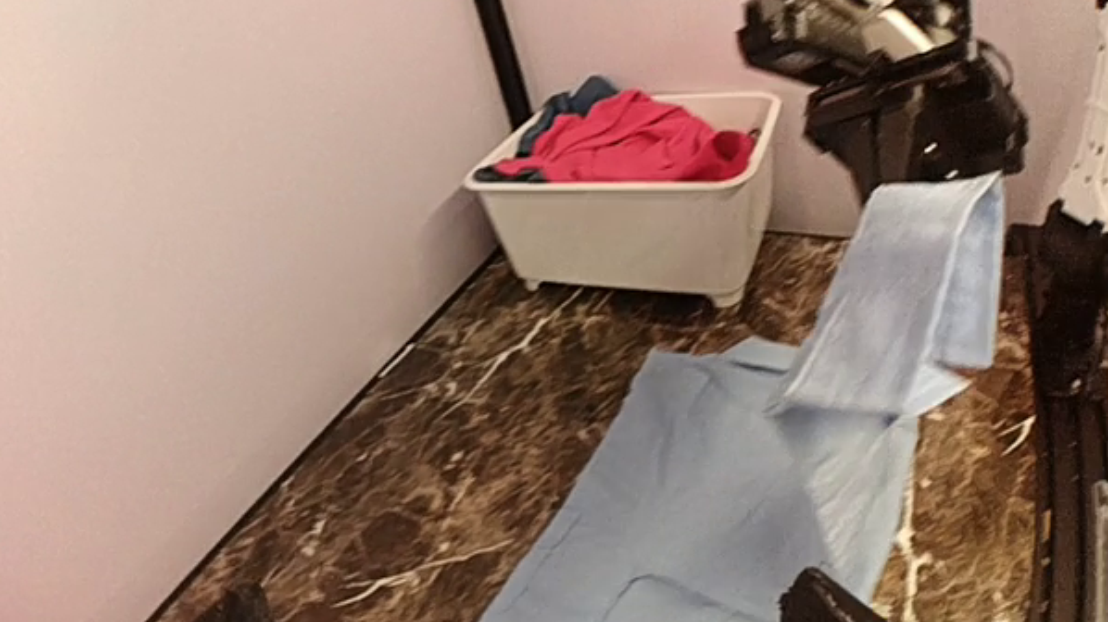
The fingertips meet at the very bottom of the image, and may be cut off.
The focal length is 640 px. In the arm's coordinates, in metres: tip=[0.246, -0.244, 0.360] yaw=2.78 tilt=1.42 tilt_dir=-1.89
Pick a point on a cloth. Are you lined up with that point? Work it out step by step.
Cloth: at (723, 484)
Spot straight below the gripper: below the picture
Gap right in the picture ≈ 0.087 m
Gap up in the picture ≈ 0.274 m
Picture right, in the arm's axes = (cos(yaw), sin(yaw)) = (cos(2.78), sin(2.78)) = (-0.935, 0.354)
Picture up, in the arm's axes = (-sin(yaw), cos(yaw)) = (-0.354, -0.935)
Move = gap right * picture right + gap up * picture up = 0.087 * (-0.935, 0.354) + 0.274 * (-0.354, -0.935) = (-0.178, -0.225) m
Target = tip + move = (0.246, -0.244) + (-0.178, -0.225) = (0.068, -0.469) m
Distance to move = sqrt((-0.178)^2 + (-0.225)^2) = 0.287 m
Lined up (within 0.02 m)? 0.287 >= 0.02, so no
